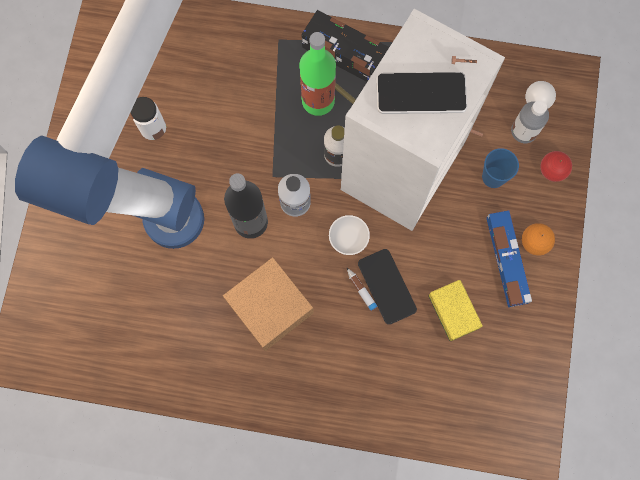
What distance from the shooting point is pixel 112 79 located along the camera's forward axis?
4.030ft

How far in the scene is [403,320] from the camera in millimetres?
1805

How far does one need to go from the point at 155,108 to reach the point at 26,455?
1.303 m

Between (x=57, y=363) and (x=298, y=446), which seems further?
(x=298, y=446)

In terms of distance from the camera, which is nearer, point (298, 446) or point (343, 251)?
point (343, 251)

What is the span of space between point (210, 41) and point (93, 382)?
2.703 feet

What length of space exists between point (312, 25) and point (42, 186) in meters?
0.915

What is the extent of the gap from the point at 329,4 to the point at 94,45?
113.3 cm

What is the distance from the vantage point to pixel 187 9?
6.503 ft

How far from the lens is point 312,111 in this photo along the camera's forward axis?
1.899 metres

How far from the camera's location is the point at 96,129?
1205 mm

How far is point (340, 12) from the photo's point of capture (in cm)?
287.1

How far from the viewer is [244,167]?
1.889 meters

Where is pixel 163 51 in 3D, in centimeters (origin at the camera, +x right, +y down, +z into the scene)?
(-36.7, -44.2, 195.7)

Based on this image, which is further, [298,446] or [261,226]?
[298,446]

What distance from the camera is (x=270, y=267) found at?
175.6cm

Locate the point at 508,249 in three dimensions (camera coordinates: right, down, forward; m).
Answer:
(0.408, 0.021, 1.805)
